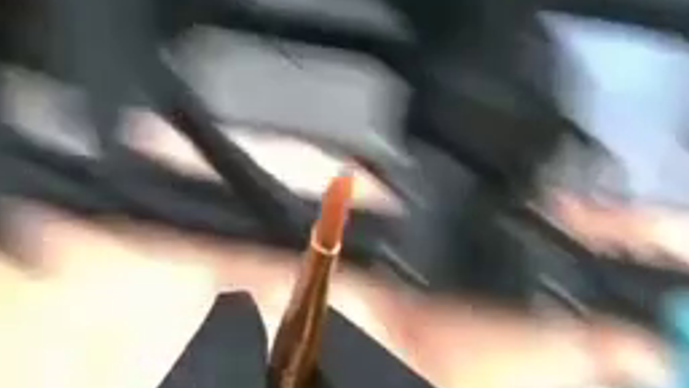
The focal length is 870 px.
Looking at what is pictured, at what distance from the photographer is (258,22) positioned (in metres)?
0.954

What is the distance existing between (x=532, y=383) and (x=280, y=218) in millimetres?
194

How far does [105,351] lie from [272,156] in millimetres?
295

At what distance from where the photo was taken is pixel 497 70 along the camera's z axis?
0.540 metres

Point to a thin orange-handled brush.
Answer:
[301,309]

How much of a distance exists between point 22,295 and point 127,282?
6.9 centimetres

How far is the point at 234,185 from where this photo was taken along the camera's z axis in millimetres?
590

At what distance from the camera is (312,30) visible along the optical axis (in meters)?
0.956

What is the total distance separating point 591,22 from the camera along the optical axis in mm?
964

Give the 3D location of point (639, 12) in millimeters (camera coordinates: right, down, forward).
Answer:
(292, -183, 944)

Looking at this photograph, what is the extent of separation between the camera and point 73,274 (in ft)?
1.807

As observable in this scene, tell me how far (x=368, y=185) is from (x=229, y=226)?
0.514 ft

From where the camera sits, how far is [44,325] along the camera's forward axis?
1.641ft

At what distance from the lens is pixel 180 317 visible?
53.0 centimetres

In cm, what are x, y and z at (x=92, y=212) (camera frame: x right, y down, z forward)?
(-18.4, 1.4, 61.1)
